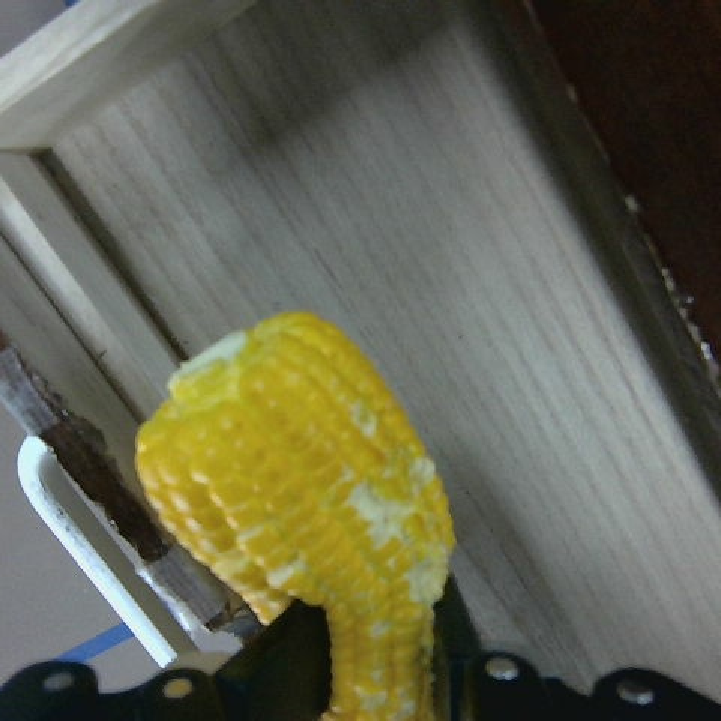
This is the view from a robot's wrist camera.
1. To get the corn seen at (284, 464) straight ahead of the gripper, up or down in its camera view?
Up.
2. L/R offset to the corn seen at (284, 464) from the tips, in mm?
Left: 18 millimeters.
